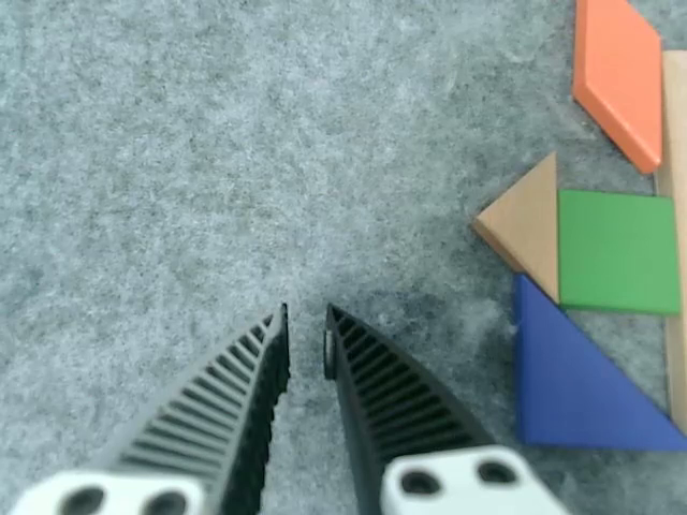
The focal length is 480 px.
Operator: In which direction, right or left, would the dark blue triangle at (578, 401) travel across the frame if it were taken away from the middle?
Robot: Right
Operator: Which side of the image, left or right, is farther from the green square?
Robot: Left
